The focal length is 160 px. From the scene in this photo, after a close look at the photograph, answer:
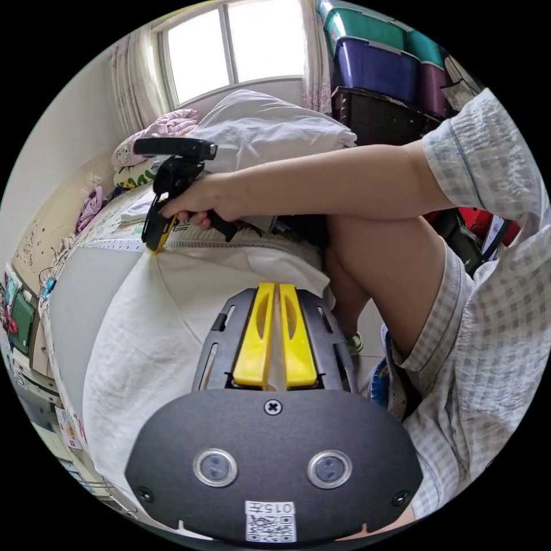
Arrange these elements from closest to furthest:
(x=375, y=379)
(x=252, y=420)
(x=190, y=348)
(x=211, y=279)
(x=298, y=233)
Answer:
(x=252, y=420), (x=190, y=348), (x=211, y=279), (x=298, y=233), (x=375, y=379)

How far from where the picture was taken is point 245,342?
0.077 metres

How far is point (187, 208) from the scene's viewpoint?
193 millimetres

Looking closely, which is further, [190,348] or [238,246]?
[238,246]

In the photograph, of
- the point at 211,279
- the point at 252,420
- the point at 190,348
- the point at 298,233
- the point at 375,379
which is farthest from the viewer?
the point at 375,379

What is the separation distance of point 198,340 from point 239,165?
0.969 ft

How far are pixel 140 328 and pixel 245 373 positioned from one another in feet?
0.697

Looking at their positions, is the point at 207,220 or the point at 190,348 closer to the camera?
the point at 190,348

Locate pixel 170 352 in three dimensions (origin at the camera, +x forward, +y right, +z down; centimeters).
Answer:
(15.3, -12.7, 8.4)

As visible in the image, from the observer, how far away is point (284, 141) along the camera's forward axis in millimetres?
231

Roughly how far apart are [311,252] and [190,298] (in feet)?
0.786

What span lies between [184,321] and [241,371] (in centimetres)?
15.2

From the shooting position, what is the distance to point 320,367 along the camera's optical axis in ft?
0.212

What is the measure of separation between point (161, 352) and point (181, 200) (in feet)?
0.661

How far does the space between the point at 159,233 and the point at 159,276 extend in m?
0.073

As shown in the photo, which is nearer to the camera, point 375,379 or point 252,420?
point 252,420

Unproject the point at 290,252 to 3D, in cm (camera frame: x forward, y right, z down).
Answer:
(28.3, 2.2, -5.1)

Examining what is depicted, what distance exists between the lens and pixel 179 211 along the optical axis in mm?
199

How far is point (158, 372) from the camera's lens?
140mm

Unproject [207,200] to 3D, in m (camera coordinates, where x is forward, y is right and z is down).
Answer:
(0.182, -0.092, -0.105)

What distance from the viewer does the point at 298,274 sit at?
0.802 ft

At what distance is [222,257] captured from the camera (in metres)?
0.248

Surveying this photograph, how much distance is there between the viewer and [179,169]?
160mm
